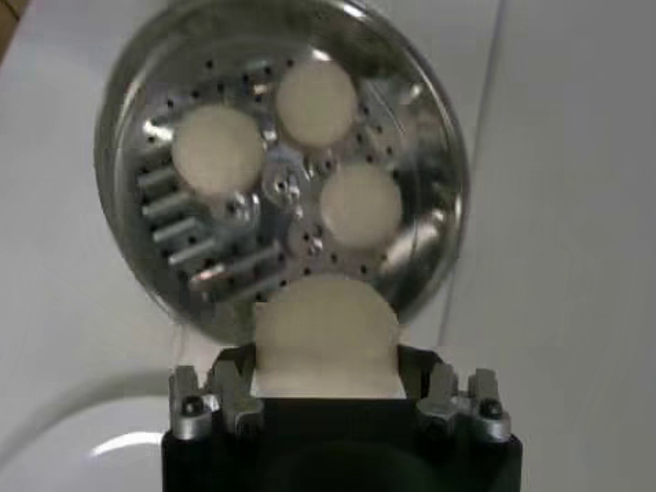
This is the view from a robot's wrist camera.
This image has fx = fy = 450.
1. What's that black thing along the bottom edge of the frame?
The gripper
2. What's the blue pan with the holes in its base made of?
It's not blue, it's shiny silver metal
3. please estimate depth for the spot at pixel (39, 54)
483 mm.
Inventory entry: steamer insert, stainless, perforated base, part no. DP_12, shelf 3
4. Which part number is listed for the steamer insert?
DP_12
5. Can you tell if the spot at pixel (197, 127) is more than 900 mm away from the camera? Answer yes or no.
No.
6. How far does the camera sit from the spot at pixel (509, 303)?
638 mm.
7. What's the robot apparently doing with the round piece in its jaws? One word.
Grasping
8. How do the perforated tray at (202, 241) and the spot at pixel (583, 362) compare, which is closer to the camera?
The perforated tray at (202, 241).
